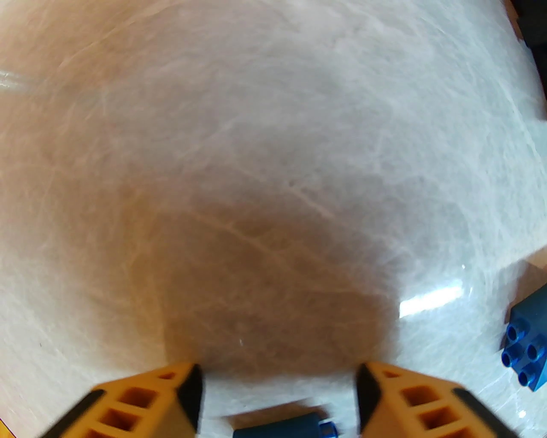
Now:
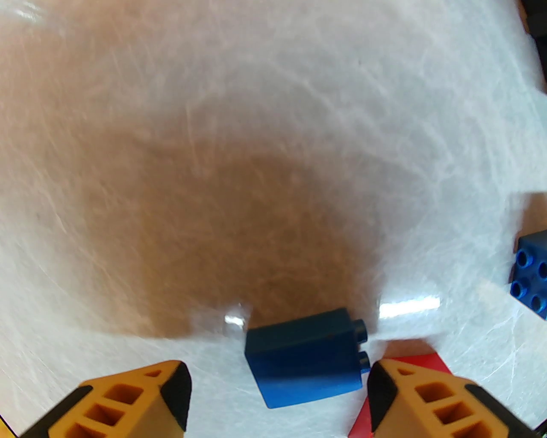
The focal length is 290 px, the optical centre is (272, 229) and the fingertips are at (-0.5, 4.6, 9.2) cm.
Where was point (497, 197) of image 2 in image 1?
[482, 282]
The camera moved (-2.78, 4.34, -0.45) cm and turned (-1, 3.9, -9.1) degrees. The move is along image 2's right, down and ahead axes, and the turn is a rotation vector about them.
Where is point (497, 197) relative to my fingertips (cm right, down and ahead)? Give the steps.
In image 1: (482, 282)
Lens distortion: too large to triangulate
Depth ~ 9.2 cm
Right of the camera ~ 9.6 cm
Down from the camera ~ -1.4 cm
From the fingertips = (right, down, depth) - fingertips = (9.6, -1.4, 9.2) - (-0.5, 4.6, 9.2) = (10.1, -6.0, 0.0) cm
Between the fingers? no
